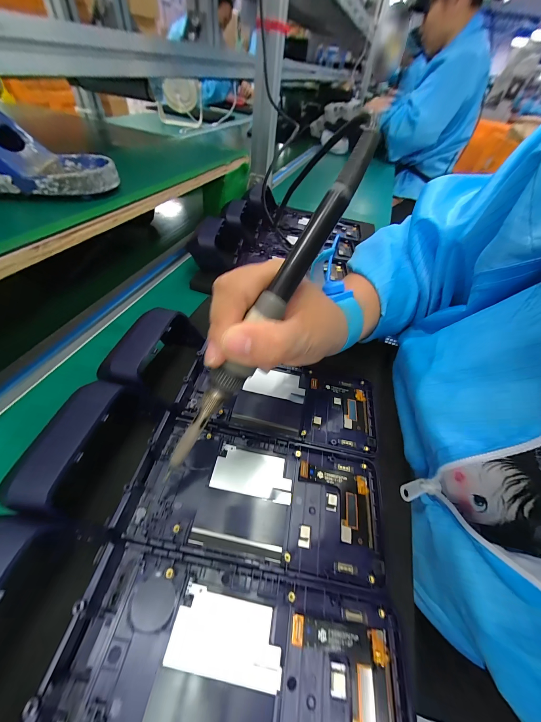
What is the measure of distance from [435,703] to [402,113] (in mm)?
1405

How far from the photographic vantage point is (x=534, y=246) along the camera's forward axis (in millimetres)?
140

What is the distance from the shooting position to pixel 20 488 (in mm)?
133

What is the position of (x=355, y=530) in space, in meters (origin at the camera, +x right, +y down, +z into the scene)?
(0.055, 0.110, 0.171)

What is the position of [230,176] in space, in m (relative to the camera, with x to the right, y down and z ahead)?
(-0.071, -0.324, 0.462)

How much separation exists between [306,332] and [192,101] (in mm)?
1569

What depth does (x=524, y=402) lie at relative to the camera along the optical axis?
130 mm

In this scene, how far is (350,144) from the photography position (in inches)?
41.60

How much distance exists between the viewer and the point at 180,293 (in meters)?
0.35

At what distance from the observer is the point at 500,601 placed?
0.14 m

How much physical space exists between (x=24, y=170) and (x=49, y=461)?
0.820 feet

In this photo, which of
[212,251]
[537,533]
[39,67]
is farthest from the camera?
[39,67]

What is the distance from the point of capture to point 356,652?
0.13 meters

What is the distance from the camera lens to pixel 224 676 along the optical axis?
0.12 m

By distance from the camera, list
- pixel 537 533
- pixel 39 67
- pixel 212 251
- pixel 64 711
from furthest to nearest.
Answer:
1. pixel 39 67
2. pixel 212 251
3. pixel 537 533
4. pixel 64 711

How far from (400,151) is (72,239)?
50.17 inches

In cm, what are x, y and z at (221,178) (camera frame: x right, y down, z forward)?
(-7.6, -28.4, 41.0)

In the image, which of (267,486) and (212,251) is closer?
(267,486)

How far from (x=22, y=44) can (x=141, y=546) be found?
0.80m

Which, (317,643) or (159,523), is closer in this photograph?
(317,643)

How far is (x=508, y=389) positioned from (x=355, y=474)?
0.358ft

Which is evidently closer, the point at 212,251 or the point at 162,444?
the point at 162,444

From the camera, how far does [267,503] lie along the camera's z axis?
17.8 cm
